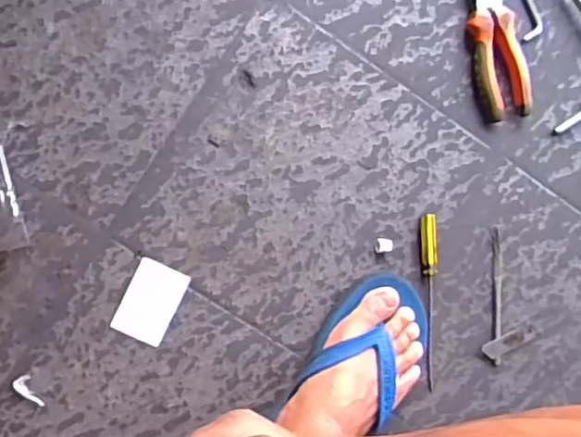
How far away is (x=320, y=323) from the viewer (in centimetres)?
63.2

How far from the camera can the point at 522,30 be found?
2.164 ft

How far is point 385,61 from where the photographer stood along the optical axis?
2.104ft

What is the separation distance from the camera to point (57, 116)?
0.60 m

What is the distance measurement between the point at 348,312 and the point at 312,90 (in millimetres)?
230

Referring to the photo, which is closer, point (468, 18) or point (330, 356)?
point (330, 356)

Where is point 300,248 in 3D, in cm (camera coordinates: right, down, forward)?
(1.0, 3.1, 63.1)

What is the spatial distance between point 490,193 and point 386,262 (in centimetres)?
13.6

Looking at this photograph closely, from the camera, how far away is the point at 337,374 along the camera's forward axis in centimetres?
57.1

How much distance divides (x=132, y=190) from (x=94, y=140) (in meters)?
0.06

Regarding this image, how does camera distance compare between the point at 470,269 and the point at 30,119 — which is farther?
the point at 470,269

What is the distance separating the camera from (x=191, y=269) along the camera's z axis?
613 millimetres

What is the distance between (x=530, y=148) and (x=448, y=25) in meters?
0.16

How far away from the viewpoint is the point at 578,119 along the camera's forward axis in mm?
666

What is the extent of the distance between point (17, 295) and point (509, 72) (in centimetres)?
55.0

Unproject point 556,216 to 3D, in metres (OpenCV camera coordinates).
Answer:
(0.287, -0.002, 0.663)

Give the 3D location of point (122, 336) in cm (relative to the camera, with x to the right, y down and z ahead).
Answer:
(-16.6, 11.6, 60.5)

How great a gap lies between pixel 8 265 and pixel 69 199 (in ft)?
0.28

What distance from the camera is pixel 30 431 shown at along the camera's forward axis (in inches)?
23.36

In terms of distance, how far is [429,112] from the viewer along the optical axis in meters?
0.65
